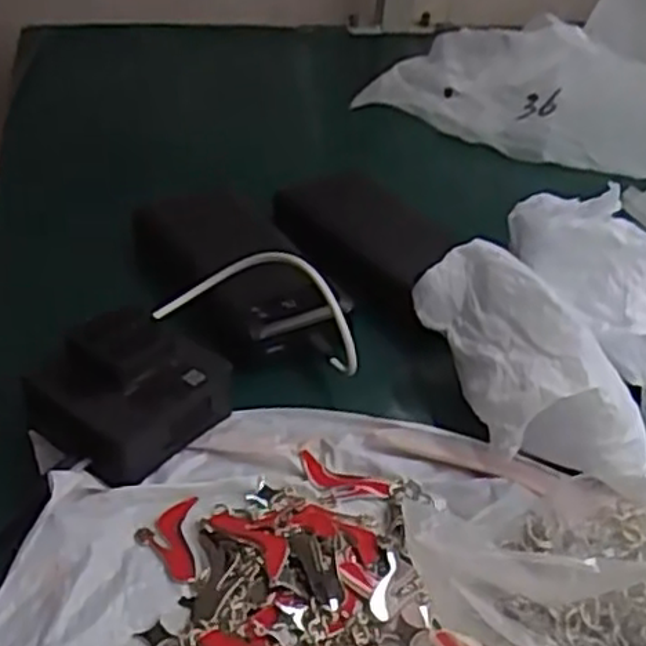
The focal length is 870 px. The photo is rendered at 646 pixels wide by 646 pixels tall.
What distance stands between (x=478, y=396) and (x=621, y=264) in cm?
11.5

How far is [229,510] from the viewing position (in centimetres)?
38.2

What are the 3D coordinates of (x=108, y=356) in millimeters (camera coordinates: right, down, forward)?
(-101, 16, 400)

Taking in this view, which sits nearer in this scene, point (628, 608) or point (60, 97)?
point (628, 608)

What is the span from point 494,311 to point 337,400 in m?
0.09

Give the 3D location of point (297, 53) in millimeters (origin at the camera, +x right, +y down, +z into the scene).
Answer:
(-29, -285, 954)

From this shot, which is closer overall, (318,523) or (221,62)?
(318,523)

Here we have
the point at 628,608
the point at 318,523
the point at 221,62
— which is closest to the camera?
the point at 628,608

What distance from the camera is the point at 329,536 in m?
0.37

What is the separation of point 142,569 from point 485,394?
0.579ft

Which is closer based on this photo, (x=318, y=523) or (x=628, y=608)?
(x=628, y=608)

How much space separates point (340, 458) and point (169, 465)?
82 millimetres

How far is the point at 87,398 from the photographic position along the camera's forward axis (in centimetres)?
39.1

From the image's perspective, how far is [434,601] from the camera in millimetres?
350

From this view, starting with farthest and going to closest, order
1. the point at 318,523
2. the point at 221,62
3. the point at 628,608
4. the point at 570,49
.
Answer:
the point at 221,62 > the point at 570,49 > the point at 318,523 > the point at 628,608

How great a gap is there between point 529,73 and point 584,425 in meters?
0.42

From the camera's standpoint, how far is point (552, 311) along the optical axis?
1.370 ft

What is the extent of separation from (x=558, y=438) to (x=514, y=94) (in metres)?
0.41

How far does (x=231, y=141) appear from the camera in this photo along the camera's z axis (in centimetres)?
104.5

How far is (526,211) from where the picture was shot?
0.51 metres

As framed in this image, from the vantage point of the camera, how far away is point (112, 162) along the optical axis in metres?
1.04

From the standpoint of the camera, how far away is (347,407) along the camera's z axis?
43.9cm

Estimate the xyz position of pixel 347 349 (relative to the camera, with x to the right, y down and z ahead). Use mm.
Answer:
(12, 15, 448)
